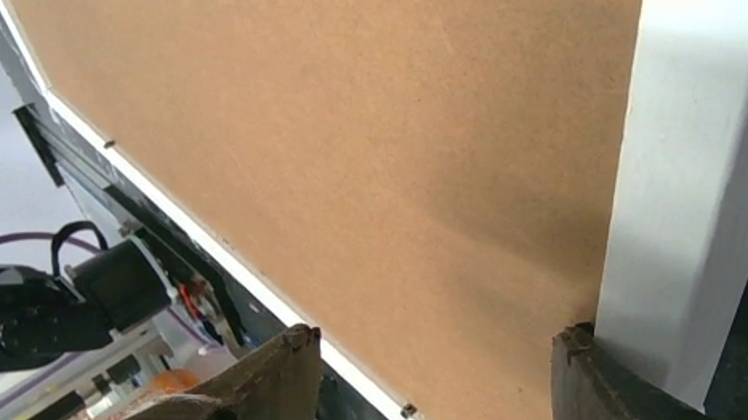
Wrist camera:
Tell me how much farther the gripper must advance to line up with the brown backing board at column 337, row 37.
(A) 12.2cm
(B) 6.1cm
(B) 6.1cm
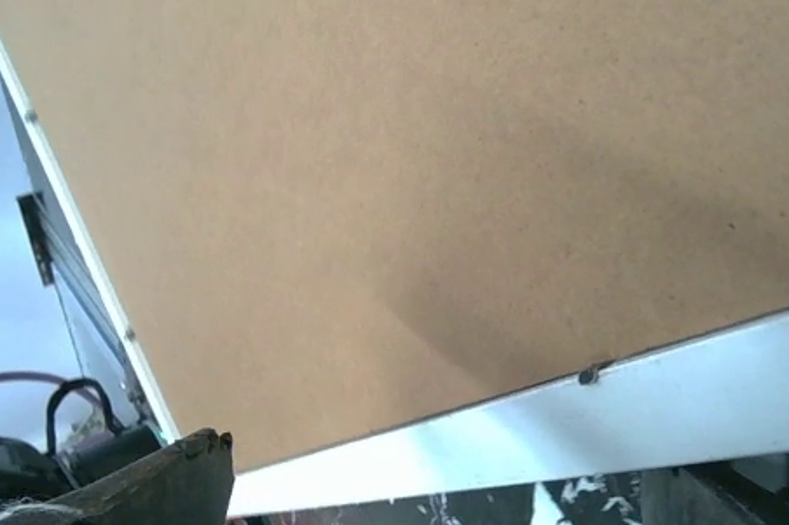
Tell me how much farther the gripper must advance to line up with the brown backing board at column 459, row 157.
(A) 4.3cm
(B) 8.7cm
(A) 4.3cm
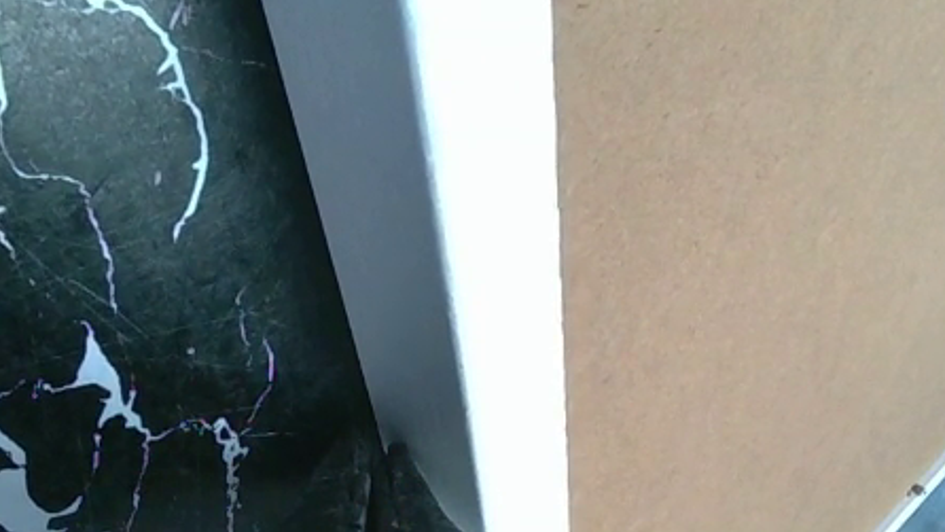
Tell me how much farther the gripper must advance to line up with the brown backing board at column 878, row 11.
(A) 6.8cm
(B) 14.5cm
(A) 6.8cm
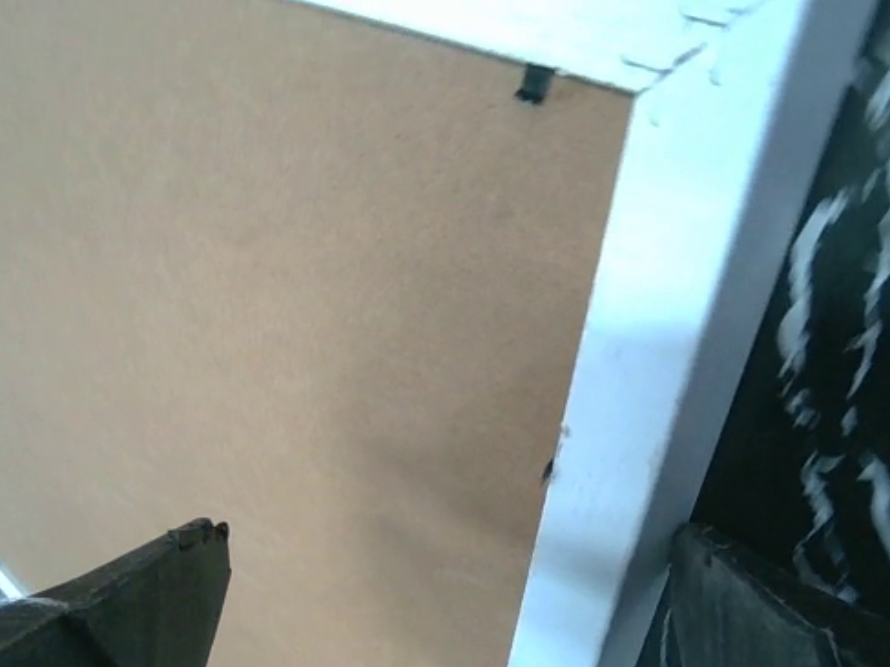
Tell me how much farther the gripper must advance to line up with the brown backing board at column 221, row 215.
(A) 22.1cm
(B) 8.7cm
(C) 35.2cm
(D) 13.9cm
(B) 8.7cm
